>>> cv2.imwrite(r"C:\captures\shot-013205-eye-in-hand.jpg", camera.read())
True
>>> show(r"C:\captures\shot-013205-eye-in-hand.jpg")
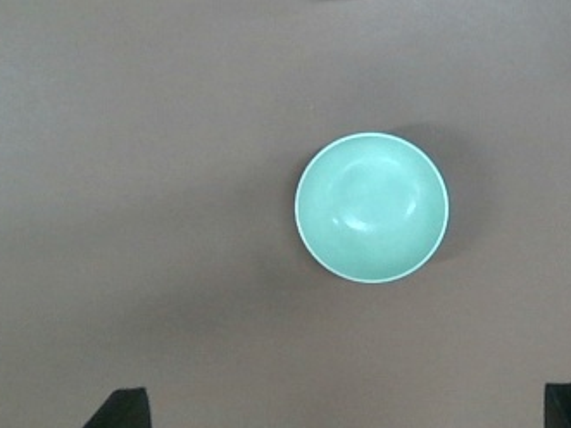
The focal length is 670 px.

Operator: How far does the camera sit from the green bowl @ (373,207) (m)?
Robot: 0.606 metres
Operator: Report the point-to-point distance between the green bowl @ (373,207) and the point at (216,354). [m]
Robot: 0.229 metres
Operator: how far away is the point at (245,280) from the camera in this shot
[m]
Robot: 0.680 metres
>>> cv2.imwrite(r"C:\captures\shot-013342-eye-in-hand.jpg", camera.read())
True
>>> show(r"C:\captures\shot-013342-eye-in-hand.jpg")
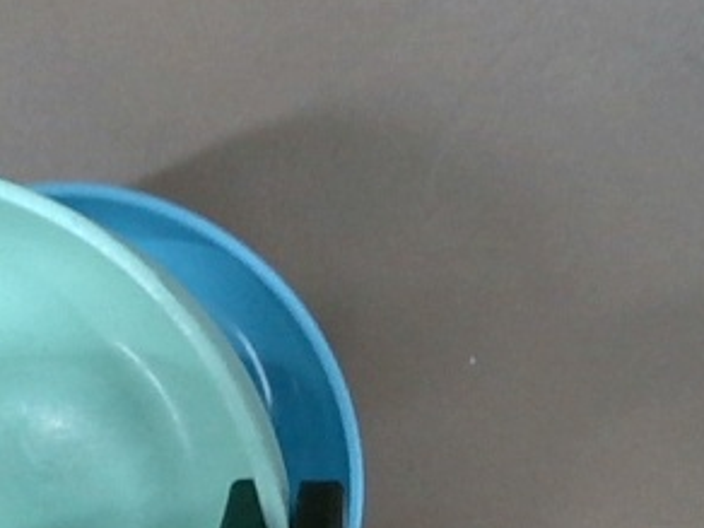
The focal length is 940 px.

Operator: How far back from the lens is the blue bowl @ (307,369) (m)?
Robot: 0.227 metres
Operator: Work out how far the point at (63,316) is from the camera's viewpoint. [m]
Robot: 0.190 metres
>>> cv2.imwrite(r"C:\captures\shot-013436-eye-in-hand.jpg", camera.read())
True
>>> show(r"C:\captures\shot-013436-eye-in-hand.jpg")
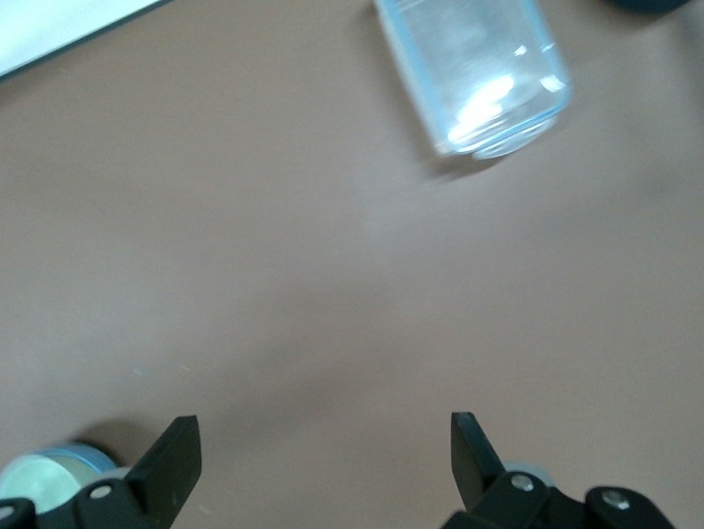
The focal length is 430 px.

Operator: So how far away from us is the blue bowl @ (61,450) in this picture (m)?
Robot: 0.474 metres
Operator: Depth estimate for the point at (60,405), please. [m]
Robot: 0.531 metres
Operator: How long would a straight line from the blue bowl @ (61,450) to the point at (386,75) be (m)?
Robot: 0.561 metres
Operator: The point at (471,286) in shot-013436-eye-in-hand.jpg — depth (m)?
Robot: 0.506 metres
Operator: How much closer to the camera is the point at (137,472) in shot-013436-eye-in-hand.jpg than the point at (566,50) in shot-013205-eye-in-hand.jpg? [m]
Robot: 0.459 metres
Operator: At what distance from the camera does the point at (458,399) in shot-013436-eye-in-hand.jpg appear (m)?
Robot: 0.513 metres
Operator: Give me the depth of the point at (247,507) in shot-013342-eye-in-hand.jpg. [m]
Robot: 0.151 metres
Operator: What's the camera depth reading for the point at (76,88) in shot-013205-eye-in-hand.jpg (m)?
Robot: 0.668 metres
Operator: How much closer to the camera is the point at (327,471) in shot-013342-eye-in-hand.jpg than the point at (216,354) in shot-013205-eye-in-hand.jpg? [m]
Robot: 0.475 metres
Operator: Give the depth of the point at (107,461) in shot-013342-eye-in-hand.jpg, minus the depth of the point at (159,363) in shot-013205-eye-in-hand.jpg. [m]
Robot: -0.518 metres
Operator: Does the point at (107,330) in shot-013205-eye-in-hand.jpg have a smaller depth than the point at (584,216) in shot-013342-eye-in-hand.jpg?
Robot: no
